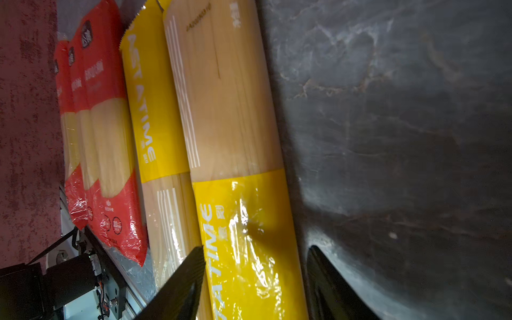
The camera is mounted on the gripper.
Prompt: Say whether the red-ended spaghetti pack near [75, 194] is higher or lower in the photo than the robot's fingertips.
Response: higher

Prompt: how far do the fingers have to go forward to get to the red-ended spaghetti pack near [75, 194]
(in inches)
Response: 7 inches

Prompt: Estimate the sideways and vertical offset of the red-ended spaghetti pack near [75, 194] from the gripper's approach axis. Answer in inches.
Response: 12 inches left, 4 inches down

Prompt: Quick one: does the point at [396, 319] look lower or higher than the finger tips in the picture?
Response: lower

